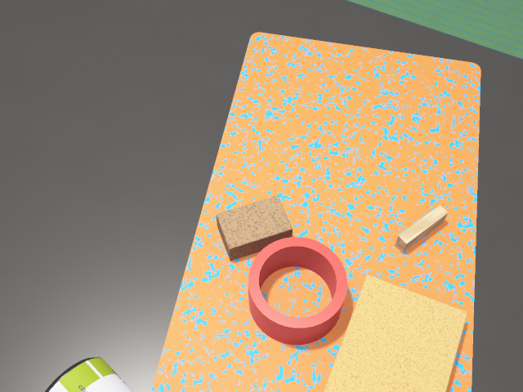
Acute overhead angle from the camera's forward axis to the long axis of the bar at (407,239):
51°
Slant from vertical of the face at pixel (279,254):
1°
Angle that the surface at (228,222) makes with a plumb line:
90°
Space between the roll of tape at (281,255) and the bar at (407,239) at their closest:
7.8 centimeters
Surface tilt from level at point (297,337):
90°
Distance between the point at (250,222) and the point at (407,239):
16.6 centimeters
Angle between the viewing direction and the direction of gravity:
31°
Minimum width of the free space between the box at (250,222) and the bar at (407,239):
11.2 centimeters
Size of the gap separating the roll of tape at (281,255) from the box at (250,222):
1.6 centimeters
